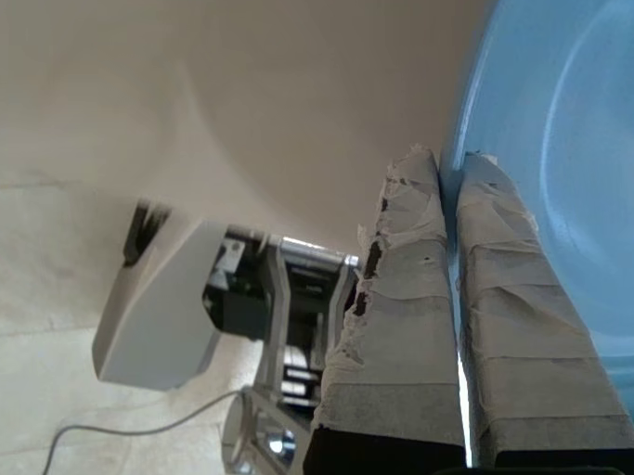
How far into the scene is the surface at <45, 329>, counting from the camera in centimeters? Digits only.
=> 134.5
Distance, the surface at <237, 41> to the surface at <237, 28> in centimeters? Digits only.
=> 0.4
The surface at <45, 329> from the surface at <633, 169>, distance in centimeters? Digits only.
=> 135.6
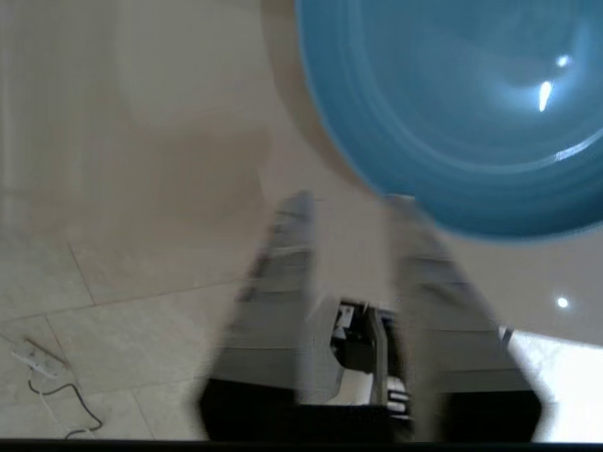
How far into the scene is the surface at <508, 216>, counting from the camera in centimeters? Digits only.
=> 19.2
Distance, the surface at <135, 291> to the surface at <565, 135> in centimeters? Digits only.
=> 131.9
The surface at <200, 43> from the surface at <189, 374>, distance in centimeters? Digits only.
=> 141.6
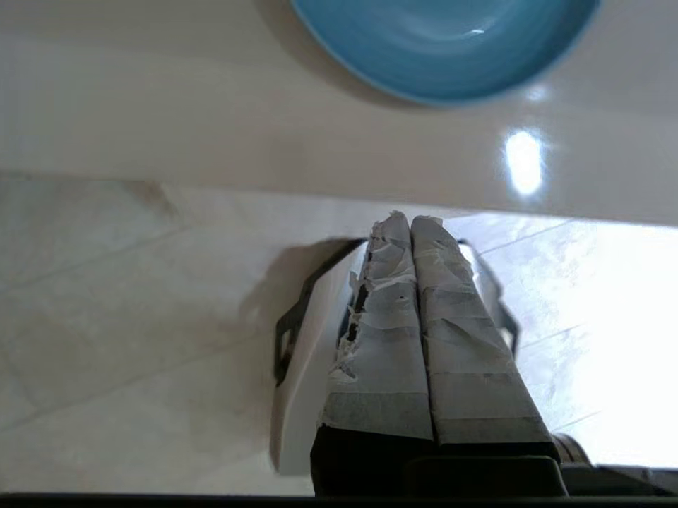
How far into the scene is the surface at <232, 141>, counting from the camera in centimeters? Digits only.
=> 27.0
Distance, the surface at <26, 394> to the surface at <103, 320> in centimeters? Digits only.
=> 29.0
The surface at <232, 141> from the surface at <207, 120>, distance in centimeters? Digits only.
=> 1.7
